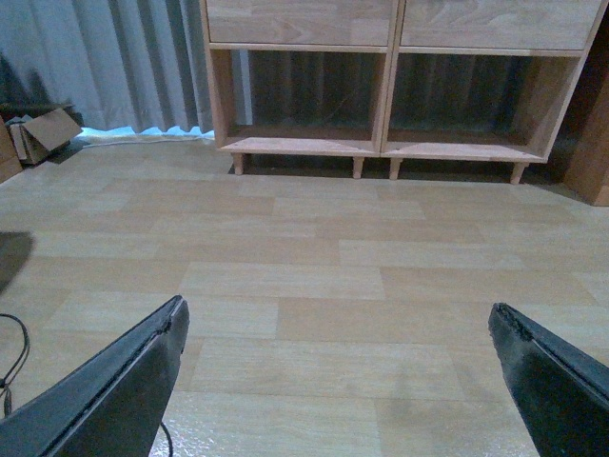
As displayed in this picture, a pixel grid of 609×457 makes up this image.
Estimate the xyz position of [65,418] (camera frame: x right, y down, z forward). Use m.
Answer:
(-0.039, 0.030, 0.061)

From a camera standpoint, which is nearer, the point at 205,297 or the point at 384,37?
the point at 205,297

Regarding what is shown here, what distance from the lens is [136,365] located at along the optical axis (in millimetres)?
76

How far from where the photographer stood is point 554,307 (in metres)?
0.859

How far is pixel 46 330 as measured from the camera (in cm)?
77.0

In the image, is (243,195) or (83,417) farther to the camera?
(243,195)

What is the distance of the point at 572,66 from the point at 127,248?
1.530 meters

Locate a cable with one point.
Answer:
(26, 339)

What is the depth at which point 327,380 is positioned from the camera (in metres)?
0.687

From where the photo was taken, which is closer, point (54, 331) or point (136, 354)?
point (136, 354)

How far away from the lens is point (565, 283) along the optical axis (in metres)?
0.933

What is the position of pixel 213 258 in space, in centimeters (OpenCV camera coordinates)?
(-23.5, 6.4, 98.6)

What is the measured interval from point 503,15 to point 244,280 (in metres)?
1.117

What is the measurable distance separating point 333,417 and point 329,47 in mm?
1094

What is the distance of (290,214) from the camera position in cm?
119.2

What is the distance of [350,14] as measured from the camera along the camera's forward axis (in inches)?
46.07

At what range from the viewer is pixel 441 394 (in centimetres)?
66.4

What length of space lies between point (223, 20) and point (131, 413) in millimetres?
1346

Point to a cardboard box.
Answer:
(43, 133)
